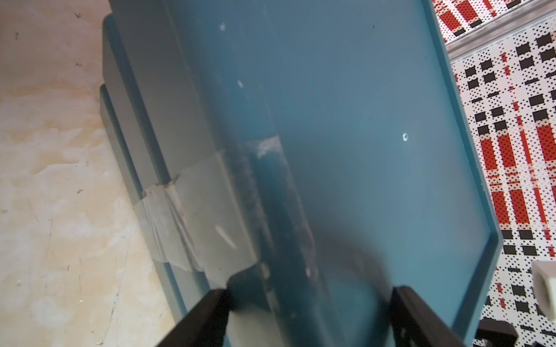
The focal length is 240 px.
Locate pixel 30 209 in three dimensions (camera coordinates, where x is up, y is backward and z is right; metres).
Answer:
(-0.025, -0.206, -0.184)

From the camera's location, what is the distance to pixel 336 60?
0.096 m

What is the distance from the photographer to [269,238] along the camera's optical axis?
0.063 metres

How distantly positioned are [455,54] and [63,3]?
2.487ft

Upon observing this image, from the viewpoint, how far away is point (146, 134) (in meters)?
0.123

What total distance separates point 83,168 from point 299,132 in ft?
0.736

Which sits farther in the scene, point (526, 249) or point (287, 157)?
point (526, 249)

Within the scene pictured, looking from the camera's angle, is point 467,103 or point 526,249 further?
point 467,103

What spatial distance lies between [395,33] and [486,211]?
0.151 metres

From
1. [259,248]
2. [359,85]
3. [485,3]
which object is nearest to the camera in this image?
[259,248]

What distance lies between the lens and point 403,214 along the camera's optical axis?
111 mm

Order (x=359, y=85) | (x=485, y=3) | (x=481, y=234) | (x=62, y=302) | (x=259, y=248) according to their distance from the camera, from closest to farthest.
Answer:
(x=259, y=248)
(x=359, y=85)
(x=481, y=234)
(x=62, y=302)
(x=485, y=3)

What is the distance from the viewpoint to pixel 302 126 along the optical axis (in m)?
0.081

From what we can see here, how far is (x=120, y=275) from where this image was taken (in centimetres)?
23.1

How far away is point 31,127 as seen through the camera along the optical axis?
212 millimetres

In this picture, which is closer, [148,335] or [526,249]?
[148,335]

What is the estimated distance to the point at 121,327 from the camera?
0.227 metres

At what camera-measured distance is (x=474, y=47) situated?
548 mm

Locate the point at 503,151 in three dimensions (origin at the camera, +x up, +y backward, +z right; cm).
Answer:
(4.7, -51.4, 52.8)

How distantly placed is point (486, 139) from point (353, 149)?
65.8 cm

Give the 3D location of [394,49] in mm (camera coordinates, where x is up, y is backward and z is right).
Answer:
(66, -130, 66)

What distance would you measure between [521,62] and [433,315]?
70.3 cm

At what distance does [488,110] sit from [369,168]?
0.659 metres
